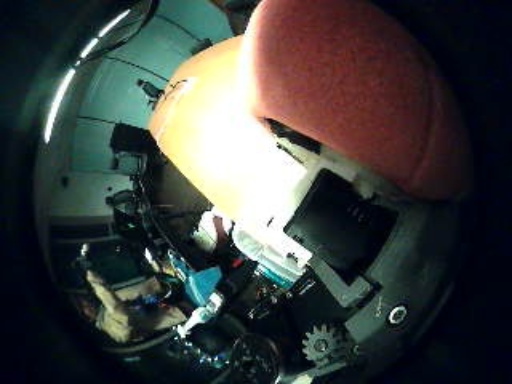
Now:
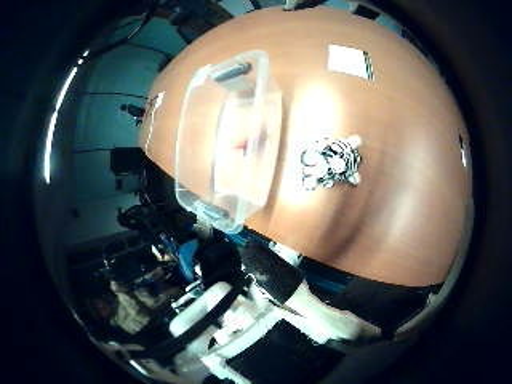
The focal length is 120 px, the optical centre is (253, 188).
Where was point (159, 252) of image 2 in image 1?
[155, 260]
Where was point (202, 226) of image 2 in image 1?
[203, 236]
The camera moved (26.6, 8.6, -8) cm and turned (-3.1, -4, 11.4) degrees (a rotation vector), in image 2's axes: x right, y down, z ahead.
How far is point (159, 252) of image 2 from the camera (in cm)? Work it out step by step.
Match in image 1: (155, 260)
Lens distortion: too large to triangulate
Depth ≈ 77.4 cm
